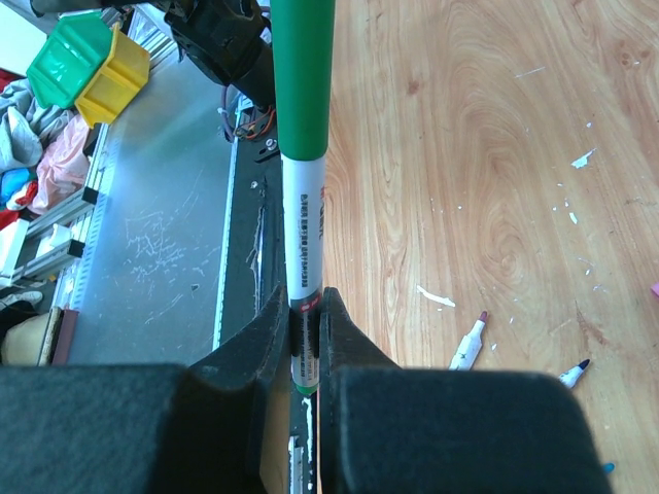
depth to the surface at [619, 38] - 28.6cm.
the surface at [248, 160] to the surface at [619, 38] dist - 37.8cm.
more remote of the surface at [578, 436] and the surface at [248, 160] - The surface at [248, 160].
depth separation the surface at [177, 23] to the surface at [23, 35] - 243.7cm.
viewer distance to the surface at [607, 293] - 23.8cm.
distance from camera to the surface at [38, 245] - 84.4cm.
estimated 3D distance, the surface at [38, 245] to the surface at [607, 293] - 99.0cm.
